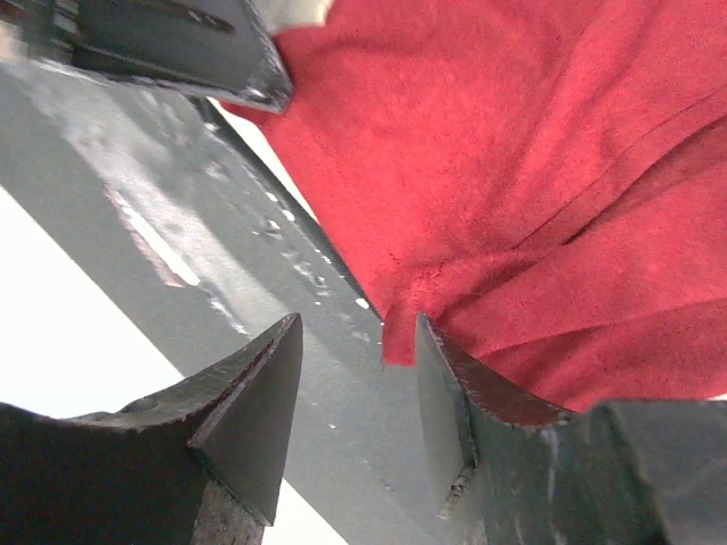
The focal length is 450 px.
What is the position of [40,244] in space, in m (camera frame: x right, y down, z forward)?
(-0.183, -0.014, 0.243)

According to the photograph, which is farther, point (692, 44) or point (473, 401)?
point (692, 44)

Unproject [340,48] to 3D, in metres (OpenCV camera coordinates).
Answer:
(-0.012, -0.084, 0.168)

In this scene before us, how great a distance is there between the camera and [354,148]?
0.173 metres

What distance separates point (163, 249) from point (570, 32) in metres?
0.197

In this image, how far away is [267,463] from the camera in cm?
10.3

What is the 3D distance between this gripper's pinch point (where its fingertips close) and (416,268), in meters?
0.044

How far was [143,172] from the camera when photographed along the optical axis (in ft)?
0.689

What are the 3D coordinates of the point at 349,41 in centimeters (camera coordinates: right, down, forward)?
(-0.9, -8.6, 16.6)

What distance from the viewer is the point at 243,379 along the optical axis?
90 mm

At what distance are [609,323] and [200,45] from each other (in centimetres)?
16.8

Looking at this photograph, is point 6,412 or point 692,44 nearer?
point 6,412

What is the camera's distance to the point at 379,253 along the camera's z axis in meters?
0.186

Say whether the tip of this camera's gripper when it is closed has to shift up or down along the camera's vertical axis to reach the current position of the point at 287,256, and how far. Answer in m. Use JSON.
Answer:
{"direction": "up", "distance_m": 0.025}

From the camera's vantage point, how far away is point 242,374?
0.093 metres

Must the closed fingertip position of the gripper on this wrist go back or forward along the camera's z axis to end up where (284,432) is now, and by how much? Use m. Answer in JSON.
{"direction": "back", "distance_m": 0.027}

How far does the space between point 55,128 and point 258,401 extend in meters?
0.201

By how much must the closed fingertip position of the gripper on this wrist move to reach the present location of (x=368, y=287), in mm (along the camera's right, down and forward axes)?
(3, -11, 46)

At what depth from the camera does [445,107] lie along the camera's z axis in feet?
0.540

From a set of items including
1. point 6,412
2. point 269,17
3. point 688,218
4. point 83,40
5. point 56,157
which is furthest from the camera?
point 56,157

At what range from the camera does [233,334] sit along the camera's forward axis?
0.227m

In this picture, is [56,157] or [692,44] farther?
[56,157]

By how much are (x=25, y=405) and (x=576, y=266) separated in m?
0.361

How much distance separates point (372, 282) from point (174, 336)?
0.391 feet

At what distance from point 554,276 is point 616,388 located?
0.059 m

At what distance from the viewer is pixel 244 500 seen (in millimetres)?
85

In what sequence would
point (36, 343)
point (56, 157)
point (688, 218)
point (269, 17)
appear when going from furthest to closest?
1. point (36, 343)
2. point (56, 157)
3. point (269, 17)
4. point (688, 218)
